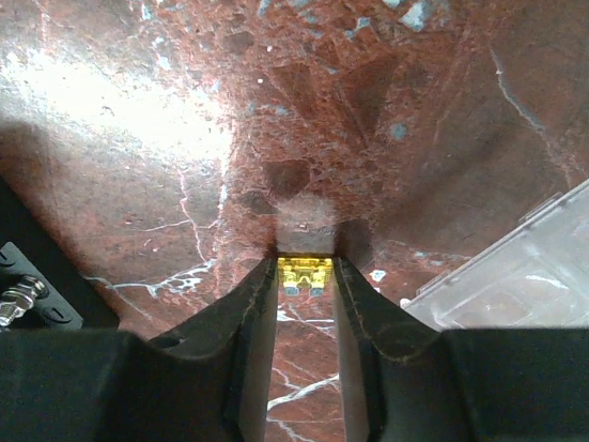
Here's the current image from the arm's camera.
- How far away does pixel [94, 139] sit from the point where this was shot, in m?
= 0.119
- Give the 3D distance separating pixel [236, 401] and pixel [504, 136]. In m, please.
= 0.097
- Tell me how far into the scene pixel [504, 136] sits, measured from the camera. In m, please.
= 0.115
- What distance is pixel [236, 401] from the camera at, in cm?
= 7.0
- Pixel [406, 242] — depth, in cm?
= 14.1
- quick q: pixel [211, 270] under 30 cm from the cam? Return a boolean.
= true
